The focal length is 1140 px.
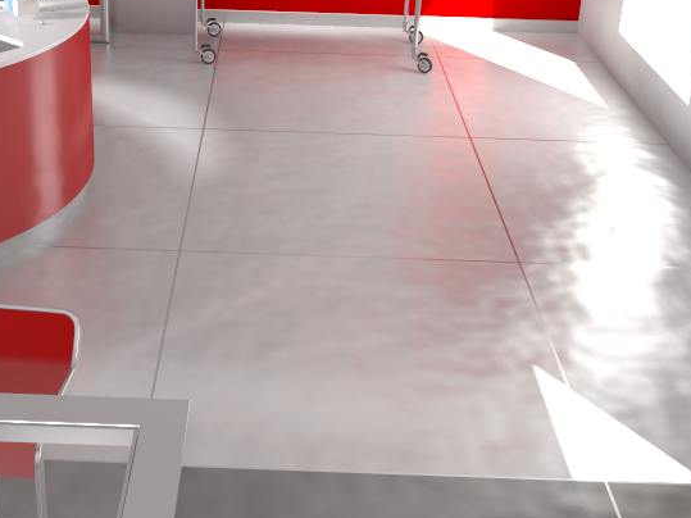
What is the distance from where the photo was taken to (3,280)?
4.67 m

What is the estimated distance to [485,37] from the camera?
8.22 meters

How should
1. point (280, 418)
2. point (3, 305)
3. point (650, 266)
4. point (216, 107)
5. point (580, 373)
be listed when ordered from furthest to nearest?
point (216, 107), point (650, 266), point (580, 373), point (280, 418), point (3, 305)

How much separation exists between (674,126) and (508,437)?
3.06 meters

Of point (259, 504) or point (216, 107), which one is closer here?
point (259, 504)

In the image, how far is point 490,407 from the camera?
13.4ft

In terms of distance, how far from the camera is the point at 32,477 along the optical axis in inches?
80.1

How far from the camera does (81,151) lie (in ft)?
17.1

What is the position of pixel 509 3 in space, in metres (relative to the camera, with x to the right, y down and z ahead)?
(1.20, -1.87, 8.33)

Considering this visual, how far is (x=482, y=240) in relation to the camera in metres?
5.27

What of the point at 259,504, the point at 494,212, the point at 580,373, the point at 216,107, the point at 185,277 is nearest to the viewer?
the point at 259,504

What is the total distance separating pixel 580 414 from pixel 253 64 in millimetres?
4038

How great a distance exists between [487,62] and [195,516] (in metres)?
4.93

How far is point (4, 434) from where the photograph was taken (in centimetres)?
214

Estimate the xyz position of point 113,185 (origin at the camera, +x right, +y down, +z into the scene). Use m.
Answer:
(-1.15, -0.37, 5.58)

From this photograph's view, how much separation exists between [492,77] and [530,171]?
1545 mm

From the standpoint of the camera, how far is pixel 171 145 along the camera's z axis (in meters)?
6.08

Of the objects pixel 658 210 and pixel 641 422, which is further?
pixel 658 210

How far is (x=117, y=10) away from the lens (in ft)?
25.7

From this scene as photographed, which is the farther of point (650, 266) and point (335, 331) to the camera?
point (650, 266)

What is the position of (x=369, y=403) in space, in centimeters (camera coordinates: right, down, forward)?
(8, 51, 407)

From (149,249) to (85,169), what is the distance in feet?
2.00

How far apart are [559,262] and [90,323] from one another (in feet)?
6.83
